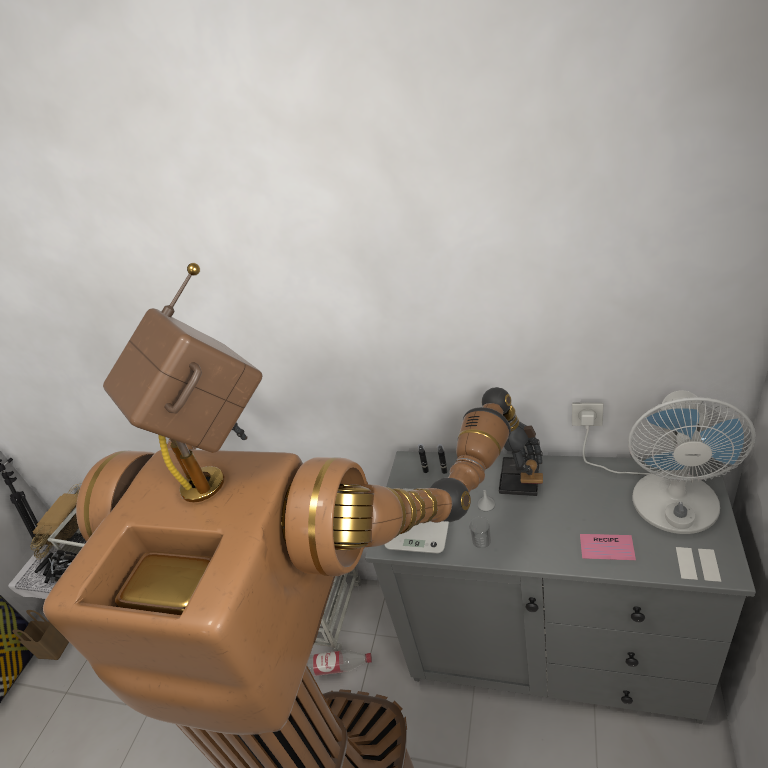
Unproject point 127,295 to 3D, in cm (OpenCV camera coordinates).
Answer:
(-78.3, -27.0, 176.8)

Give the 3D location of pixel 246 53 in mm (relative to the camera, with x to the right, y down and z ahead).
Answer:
(-297, -714, 1252)

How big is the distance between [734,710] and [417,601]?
1.009 m

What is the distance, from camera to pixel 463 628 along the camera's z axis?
176.3 centimetres

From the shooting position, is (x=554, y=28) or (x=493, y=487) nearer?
(x=554, y=28)

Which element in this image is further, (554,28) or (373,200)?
(373,200)

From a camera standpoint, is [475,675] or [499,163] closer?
[499,163]

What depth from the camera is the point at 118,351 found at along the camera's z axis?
193.4 cm

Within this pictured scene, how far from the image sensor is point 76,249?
170.1 cm

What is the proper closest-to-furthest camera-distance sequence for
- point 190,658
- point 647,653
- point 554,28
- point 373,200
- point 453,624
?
point 190,658
point 554,28
point 373,200
point 647,653
point 453,624

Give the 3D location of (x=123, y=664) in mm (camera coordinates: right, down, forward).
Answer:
(-420, 452, 934)

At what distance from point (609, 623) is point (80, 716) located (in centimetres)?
199.9

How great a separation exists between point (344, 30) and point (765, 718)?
191.0 centimetres

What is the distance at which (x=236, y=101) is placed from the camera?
52.04 inches

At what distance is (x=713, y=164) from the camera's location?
1.180 metres

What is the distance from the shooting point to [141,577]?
37.17 inches

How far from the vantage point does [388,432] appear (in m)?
1.881

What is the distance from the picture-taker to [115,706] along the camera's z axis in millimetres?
2233

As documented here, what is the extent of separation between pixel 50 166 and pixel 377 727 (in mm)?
1803

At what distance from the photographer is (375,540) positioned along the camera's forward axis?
1036 mm

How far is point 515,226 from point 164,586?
41.24 inches

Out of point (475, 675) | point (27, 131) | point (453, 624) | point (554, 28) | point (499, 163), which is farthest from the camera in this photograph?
point (475, 675)

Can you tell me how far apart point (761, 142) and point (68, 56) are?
151.6 cm
